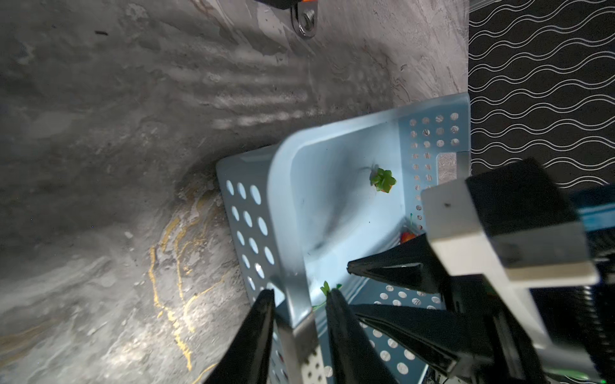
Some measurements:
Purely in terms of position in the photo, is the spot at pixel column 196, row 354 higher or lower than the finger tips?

Lower.

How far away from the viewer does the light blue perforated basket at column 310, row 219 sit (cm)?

About 19.9 cm.

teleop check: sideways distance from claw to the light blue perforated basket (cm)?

0.6 cm right.

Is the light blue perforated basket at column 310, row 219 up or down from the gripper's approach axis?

Down.

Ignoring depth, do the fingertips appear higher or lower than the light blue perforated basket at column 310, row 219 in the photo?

Lower.

